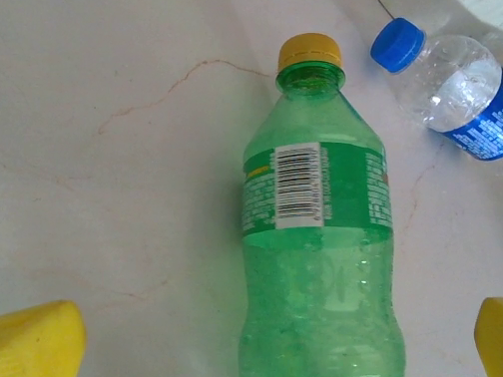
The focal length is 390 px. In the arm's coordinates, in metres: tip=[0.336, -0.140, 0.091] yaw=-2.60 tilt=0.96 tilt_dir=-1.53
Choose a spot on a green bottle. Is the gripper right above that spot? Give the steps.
Green bottle: at (316, 264)
Spot straight below the gripper: (170, 319)
Offset right in the picture ≈ 0.026 m
Offset up in the picture ≈ 0.017 m
Picture right, in the arm's axes = (cos(yaw), sin(yaw)) = (cos(-2.60), sin(-2.60)) = (-0.857, -0.516)
Picture up, in the arm's axes = (-sin(yaw), cos(yaw)) = (0.516, -0.857)
Move = offset right * picture right + offset up * picture up = 0.026 * (-0.857, -0.516) + 0.017 * (0.516, -0.857) = (-0.014, -0.028) m
New position = tip + move = (0.336, -0.140) + (-0.014, -0.028) = (0.322, -0.168) m
Distance to move = sqrt((-0.014)^2 + (-0.028)^2) = 0.031 m
Lined up (within 0.02 m)? 0.031 >= 0.02, so no
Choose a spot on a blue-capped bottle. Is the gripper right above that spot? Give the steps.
Blue-capped bottle: at (471, 100)
Spot straight below the gripper: (170, 319)
Offset right in the picture ≈ 0.161 m
Offset up in the picture ≈ 0.124 m
Picture right, in the arm's axes = (cos(yaw), sin(yaw)) = (cos(-2.60), sin(-2.60)) = (-0.857, -0.516)
Picture up, in the arm's axes = (-sin(yaw), cos(yaw)) = (0.516, -0.857)
Move = offset right * picture right + offset up * picture up = 0.161 * (-0.857, -0.516) + 0.124 * (0.516, -0.857) = (-0.074, -0.189) m
New position = tip + move = (0.336, -0.140) + (-0.074, -0.189) = (0.262, -0.329) m
Distance to move = sqrt((-0.074)^2 + (-0.189)^2) = 0.203 m
Lined up (within 0.02 m)? 0.203 >= 0.02, so no
